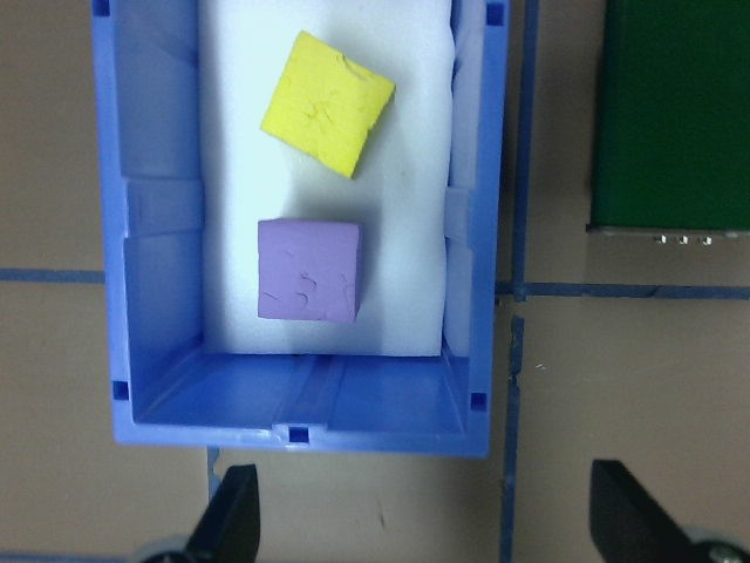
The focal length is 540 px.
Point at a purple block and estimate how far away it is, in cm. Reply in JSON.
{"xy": [309, 269], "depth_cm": 32.3}
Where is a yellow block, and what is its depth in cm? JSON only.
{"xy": [326, 102], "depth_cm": 31.2}
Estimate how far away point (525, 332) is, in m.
0.420
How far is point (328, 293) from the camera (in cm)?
32.5
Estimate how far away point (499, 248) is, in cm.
41.1
